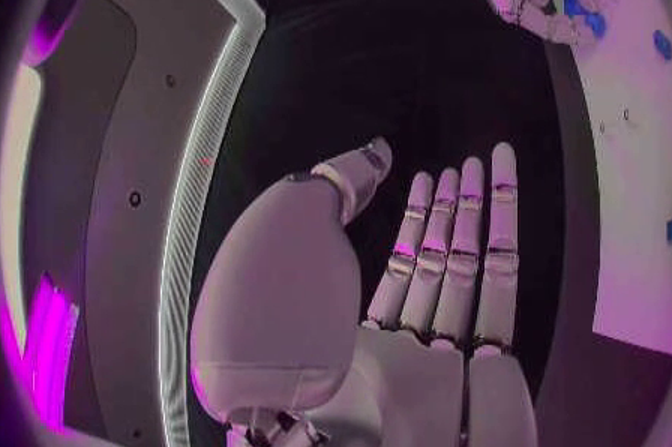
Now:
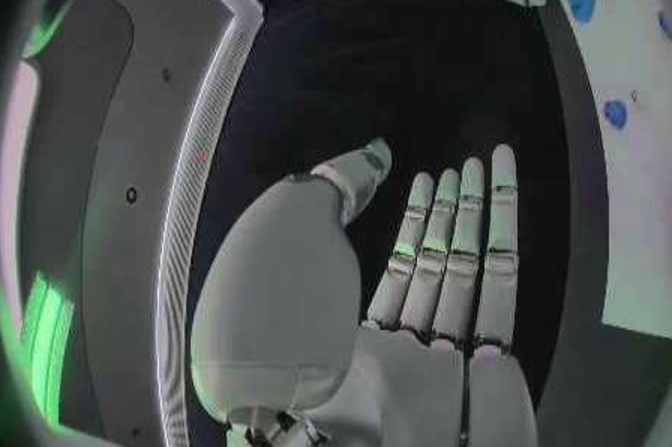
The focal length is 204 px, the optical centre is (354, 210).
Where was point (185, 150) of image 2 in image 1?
[188, 155]
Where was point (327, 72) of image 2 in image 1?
[329, 79]
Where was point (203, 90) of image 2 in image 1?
[206, 96]
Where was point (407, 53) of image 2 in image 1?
[407, 60]
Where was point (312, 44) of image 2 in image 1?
[314, 51]
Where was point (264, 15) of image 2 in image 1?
[266, 22]
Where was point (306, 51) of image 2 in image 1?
[308, 58]
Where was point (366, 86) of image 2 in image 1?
[367, 93]
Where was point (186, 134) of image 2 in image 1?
[189, 139]
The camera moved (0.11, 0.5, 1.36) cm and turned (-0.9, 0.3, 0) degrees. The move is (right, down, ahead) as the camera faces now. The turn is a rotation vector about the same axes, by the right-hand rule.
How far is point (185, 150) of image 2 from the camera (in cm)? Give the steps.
Match in image 1: (188, 155)
Lens distortion: too large to triangulate
Depth by eye ~ 92.4 cm
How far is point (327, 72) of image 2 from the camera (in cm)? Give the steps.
Match in image 1: (329, 79)
Lens distortion: too large to triangulate
Depth by eye ~ 80.1 cm
